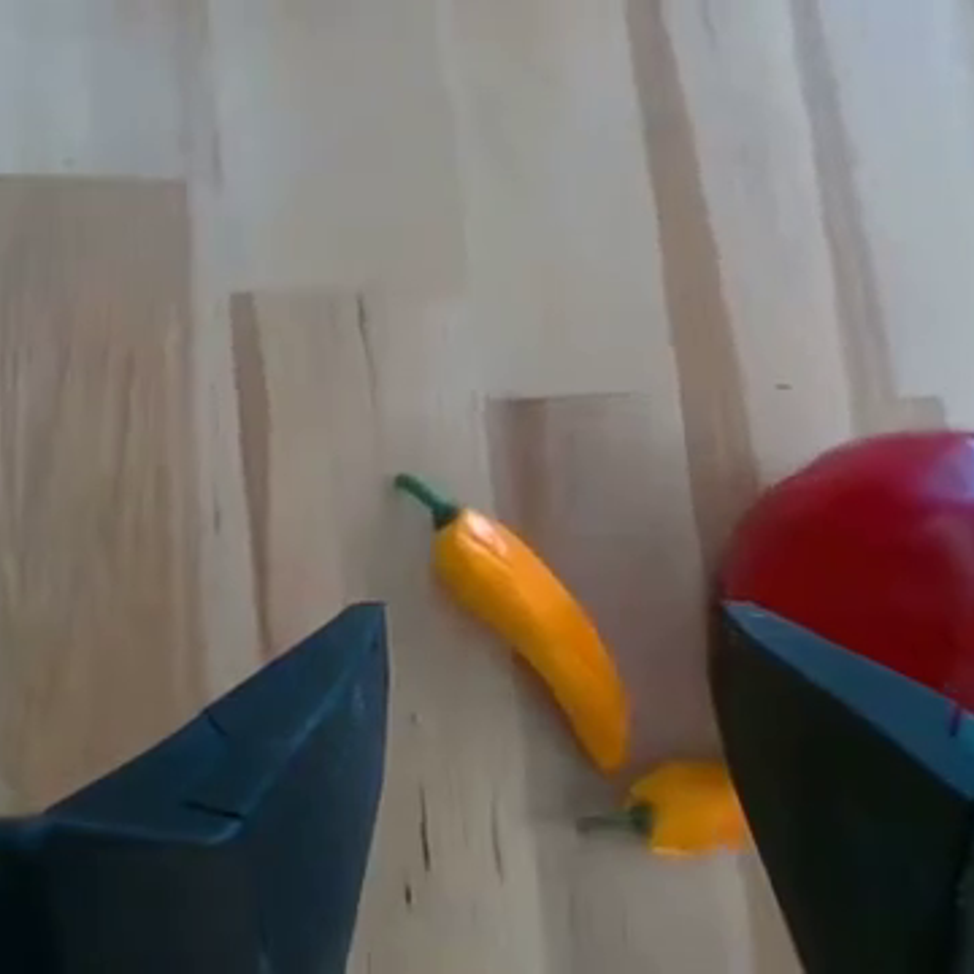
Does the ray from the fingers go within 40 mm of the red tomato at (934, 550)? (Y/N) N
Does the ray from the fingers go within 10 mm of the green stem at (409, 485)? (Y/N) N
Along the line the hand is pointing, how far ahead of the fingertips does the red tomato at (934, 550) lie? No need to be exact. Approximately 31 mm.
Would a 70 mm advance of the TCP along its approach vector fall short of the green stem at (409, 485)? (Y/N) N
